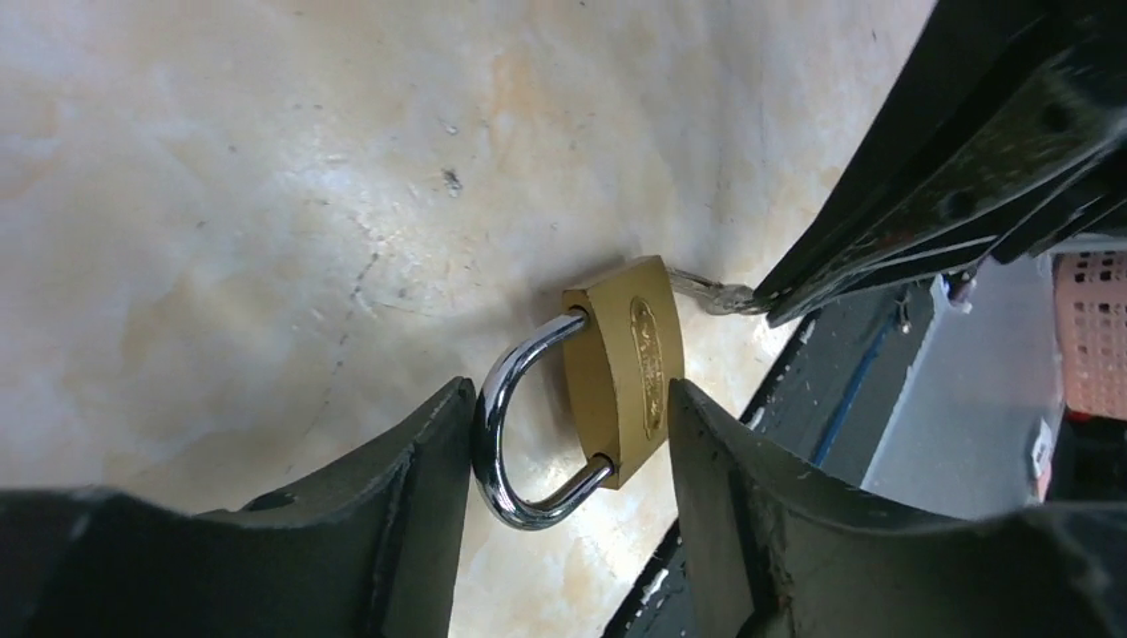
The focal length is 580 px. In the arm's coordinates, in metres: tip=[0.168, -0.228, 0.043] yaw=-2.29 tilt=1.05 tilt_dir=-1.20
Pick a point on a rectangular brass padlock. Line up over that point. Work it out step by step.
Rectangular brass padlock: at (623, 358)
Spot straight below the gripper: (499, 382)
Error right in the picture ≈ 0.028 m
Error up in the picture ≈ 0.007 m
Picture right, in the arm's axes = (cos(yaw), sin(yaw)) = (cos(-2.29), sin(-2.29)) = (-0.659, -0.752)
Picture up, in the arm's axes = (-sin(yaw), cos(yaw)) = (0.752, -0.659)
Move = error right * picture right + error up * picture up = 0.028 * (-0.659, -0.752) + 0.007 * (0.752, -0.659) = (-0.013, -0.026) m
Target = tip + move = (0.168, -0.228) + (-0.013, -0.026) = (0.155, -0.254) m
Distance to move = sqrt((-0.013)^2 + (-0.026)^2) = 0.029 m
Already lined up (within 0.02 m)? 0.029 >= 0.02, so no
